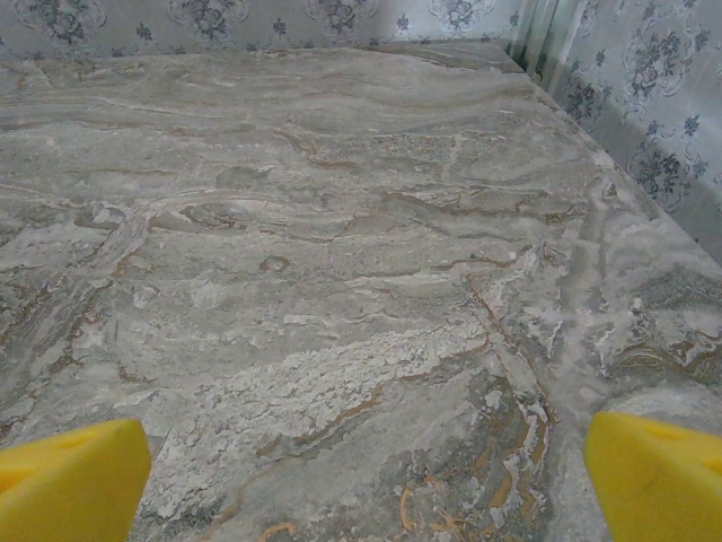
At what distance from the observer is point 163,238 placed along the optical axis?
22.3 centimetres

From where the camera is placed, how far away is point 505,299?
0.666 ft

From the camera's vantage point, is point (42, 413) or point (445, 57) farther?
point (445, 57)

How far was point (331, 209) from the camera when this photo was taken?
9.48 inches

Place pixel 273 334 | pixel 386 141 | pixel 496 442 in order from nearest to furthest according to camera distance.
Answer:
pixel 496 442 → pixel 273 334 → pixel 386 141

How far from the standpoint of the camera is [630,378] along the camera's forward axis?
17.8 centimetres

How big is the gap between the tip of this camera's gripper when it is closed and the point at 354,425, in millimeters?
72

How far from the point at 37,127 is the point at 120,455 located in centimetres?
29.3

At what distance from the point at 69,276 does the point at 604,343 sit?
0.245 meters

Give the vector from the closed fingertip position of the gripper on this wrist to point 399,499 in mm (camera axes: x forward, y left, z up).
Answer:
(52, -11, -41)

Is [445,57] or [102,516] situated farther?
[445,57]

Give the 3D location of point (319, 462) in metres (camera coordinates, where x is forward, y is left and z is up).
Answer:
(0.153, 0.015, -0.067)

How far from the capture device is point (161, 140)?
0.280m

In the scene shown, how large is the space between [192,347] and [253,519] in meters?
0.073

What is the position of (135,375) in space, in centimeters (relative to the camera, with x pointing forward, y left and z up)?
(17.3, 9.0, -4.1)

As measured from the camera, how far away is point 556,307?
7.91 inches

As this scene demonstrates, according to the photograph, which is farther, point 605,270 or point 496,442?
point 605,270

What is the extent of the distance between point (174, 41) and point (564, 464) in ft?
1.315

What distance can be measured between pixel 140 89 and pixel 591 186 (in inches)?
12.60

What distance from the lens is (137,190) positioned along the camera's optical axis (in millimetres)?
248

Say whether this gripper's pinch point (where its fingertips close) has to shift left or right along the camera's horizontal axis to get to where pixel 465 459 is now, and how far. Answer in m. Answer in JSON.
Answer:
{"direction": "right", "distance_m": 0.035}

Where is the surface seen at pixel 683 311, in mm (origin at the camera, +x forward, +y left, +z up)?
(202, -148, -19)

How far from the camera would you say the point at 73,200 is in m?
0.242

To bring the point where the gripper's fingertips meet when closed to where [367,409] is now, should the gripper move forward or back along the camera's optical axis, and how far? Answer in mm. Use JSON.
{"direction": "forward", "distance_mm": 73}

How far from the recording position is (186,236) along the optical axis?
224 mm

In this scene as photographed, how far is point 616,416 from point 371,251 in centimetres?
14.8

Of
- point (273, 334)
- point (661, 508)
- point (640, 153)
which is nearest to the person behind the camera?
point (661, 508)
